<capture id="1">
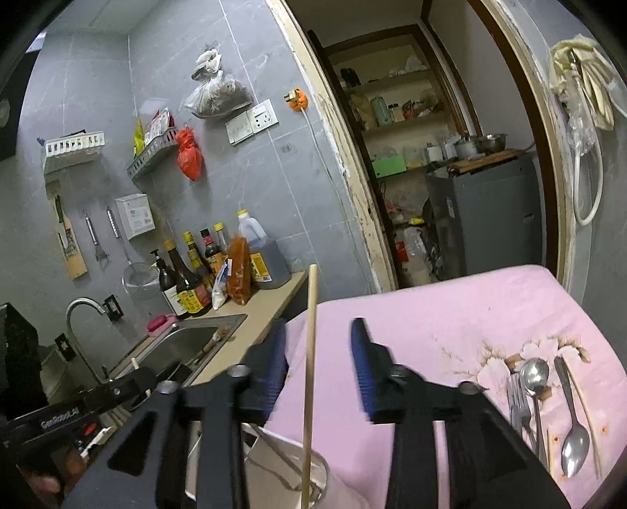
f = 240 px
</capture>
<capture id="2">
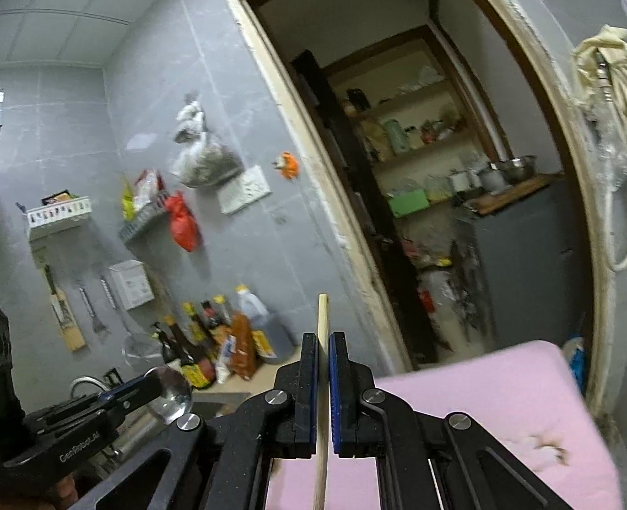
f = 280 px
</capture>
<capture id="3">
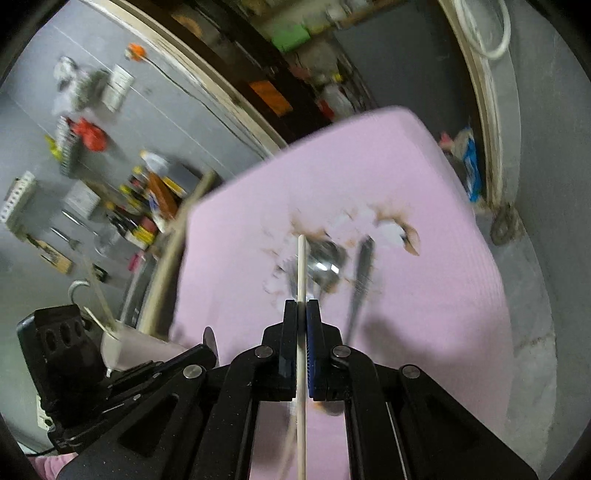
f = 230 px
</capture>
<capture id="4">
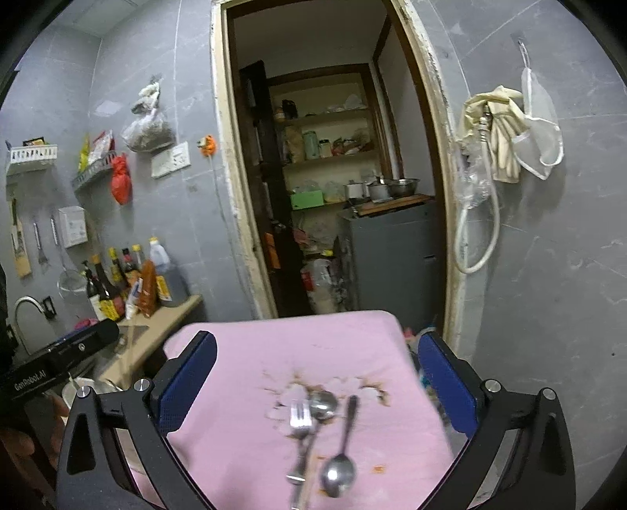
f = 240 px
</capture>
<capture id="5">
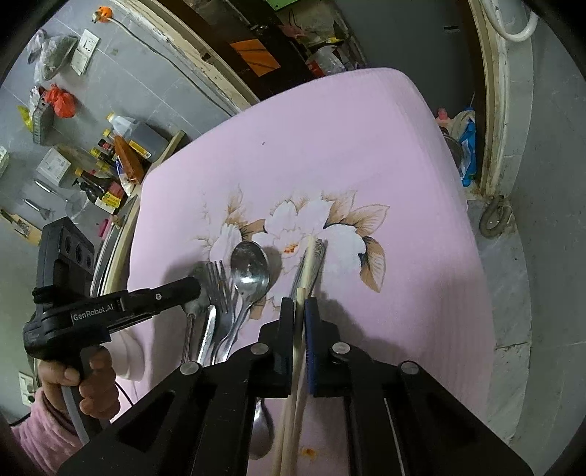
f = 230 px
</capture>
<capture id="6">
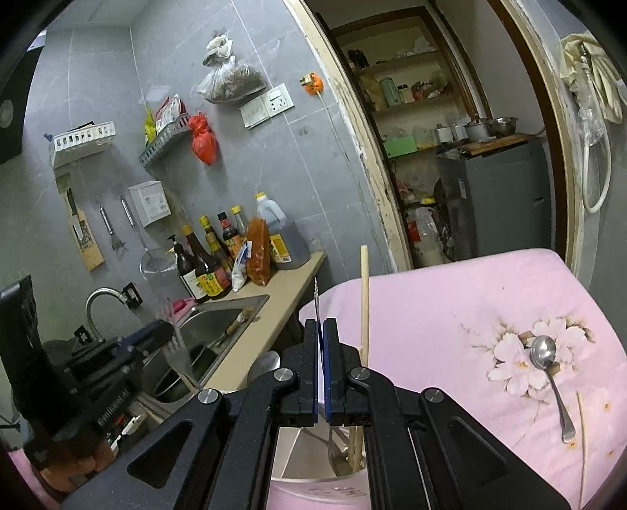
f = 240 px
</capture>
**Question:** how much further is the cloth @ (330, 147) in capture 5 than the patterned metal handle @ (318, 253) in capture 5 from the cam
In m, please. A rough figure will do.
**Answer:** About 0.03 m.

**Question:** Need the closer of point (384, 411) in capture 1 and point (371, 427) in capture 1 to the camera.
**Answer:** It's point (384, 411) in capture 1.

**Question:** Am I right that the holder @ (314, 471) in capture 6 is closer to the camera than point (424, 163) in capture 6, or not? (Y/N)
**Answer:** Y

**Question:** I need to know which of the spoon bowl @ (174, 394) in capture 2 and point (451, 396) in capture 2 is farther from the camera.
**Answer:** I think point (451, 396) in capture 2.

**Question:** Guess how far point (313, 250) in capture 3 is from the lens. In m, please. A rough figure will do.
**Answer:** It's 0.23 m away.

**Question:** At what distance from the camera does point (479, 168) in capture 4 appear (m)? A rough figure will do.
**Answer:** 0.50 m.

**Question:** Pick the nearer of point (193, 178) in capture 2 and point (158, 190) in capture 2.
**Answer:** Point (193, 178) in capture 2 is closer.

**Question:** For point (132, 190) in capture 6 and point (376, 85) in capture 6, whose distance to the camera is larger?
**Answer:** Point (376, 85) in capture 6.

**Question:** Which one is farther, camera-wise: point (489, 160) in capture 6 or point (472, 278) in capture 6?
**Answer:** Point (489, 160) in capture 6 sits farther back.

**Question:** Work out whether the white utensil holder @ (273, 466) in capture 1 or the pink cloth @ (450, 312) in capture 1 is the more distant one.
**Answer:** The pink cloth is the farther one.

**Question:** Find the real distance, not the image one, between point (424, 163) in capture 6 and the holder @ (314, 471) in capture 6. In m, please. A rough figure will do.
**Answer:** That's roughly 2.03 m.

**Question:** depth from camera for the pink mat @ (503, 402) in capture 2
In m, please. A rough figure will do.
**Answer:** That's 0.31 m.

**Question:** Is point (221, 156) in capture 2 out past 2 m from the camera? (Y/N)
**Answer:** N

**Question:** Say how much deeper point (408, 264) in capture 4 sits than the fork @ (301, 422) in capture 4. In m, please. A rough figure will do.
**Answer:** By about 0.86 m.

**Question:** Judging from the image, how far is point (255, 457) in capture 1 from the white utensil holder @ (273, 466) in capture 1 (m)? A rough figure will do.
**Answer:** They're about 0.02 m apart.

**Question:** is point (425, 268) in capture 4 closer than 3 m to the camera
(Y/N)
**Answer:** Y

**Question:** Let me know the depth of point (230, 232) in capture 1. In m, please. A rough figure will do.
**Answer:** Estimated at 0.81 m.

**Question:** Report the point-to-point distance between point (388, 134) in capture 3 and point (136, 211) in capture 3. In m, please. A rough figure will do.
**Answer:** They're about 0.95 m apart.

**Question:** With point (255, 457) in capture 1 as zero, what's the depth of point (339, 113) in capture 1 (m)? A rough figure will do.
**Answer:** Just about 0.46 m.

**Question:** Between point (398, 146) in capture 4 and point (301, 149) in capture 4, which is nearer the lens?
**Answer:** Should be point (398, 146) in capture 4.

